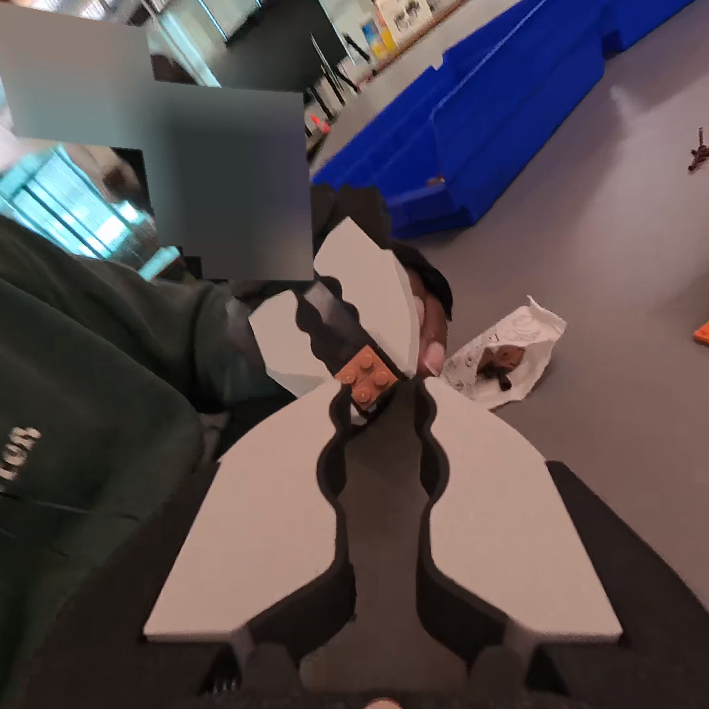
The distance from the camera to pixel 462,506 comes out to 7.9cm.
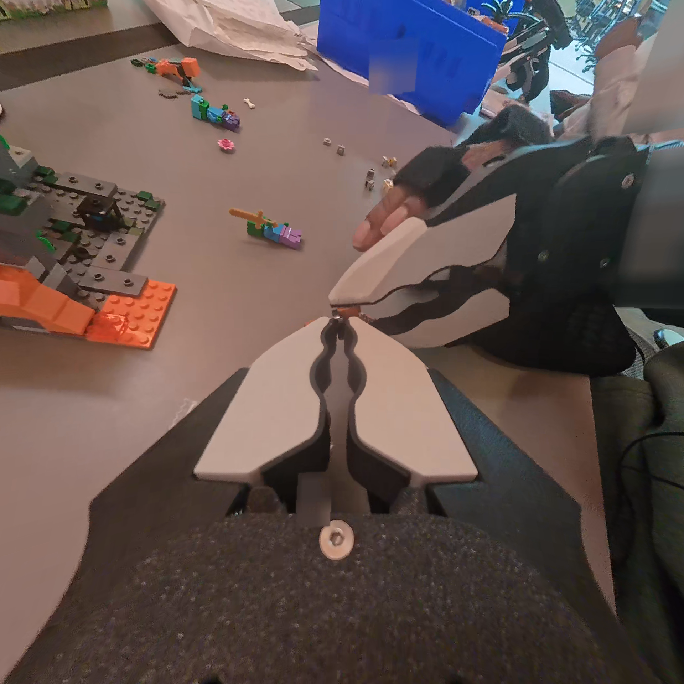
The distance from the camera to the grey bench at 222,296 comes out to 20.1cm.
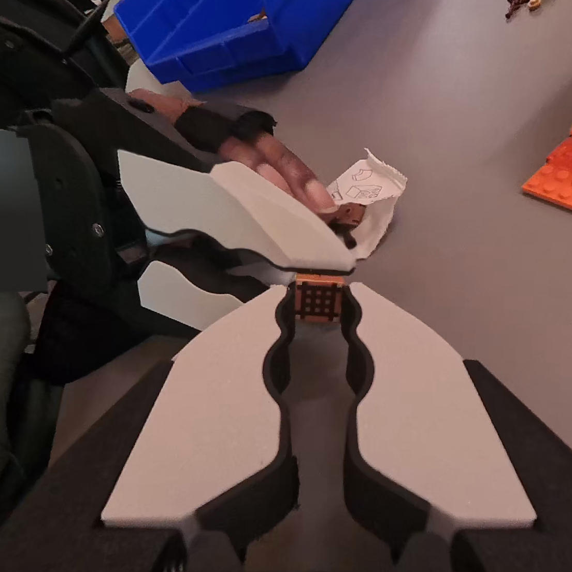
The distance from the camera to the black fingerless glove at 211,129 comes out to 16.4cm.
